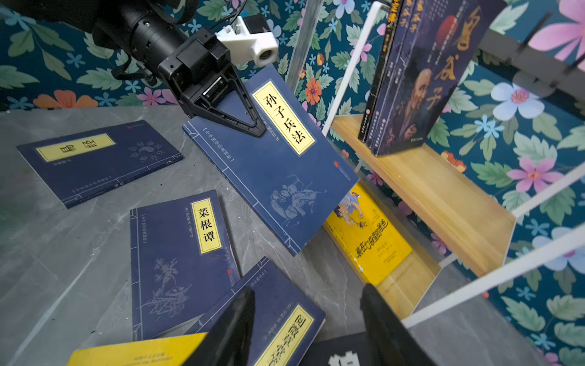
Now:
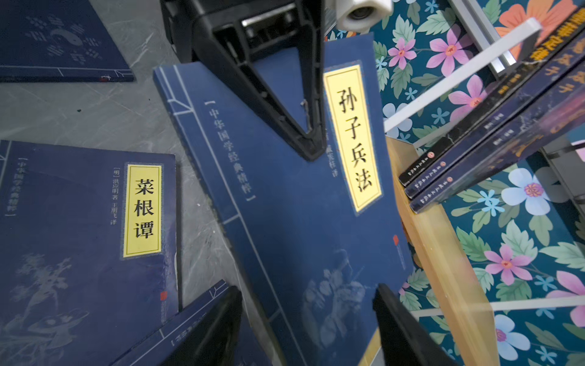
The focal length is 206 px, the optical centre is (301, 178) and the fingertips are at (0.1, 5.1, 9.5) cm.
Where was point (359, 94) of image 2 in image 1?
[277, 94]
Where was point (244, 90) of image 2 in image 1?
[215, 118]
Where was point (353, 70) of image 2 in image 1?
[268, 85]
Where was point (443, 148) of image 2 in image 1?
[372, 103]
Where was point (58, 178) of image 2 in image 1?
[160, 220]
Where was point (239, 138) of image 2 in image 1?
[220, 138]
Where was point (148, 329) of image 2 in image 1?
[225, 290]
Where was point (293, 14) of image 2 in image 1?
[222, 80]
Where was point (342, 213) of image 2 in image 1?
[288, 157]
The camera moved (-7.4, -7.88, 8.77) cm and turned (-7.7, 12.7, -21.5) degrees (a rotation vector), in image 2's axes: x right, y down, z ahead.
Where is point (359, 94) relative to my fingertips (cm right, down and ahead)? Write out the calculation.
Same point in image 1: (277, 94)
Lens distortion: small
With the camera's turn undone = (277, 94) rotated by (7.7, -12.7, 21.5) degrees = (269, 44)
Shift in x = 269 - 359 = -90 px
Pixels from centre = 269 - 301 = -32 px
Depth = (focal length · move right - pixels from centre · move ahead) / shift = (206 · (-7.4) - (-32) · 8.77) / (-90) = (-1524.4 - (-280.64)) / (-90) = -1243.76 / (-90) = 13.8 cm
Right of the camera ≈ 3.9 cm
Down from the camera ≈ -5.2 cm
Offset = (right, down, depth) - fingertips = (3.9, -5.2, 13.8) - (0.1, 5.1, 9.5) = (3.8, -10.3, 4.3) cm
Between the fingers? no
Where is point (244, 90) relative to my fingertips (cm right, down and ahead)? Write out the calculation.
Same point in image 1: (215, 118)
Lens distortion: small
With the camera's turn undone = (215, 118) rotated by (7.7, -12.7, 21.5) degrees = (189, 35)
Shift in x = 189 - 244 = -55 px
Pixels from centre = 189 - 301 = -112 px
Depth = (focal length · move right - pixels from centre · move ahead) / shift = (206 · (-7.4) - (-112) · 8.77) / (-55) = (-1524.4 - (-982.24)) / (-55) = -542.16 / (-55) = 9.9 cm
Right of the camera ≈ -2.7 cm
Down from the camera ≈ -3.9 cm
Offset = (right, down, depth) - fingertips = (-2.7, -3.9, 9.9) - (0.1, 5.1, 9.5) = (-2.8, -9.0, 0.4) cm
Between the fingers? no
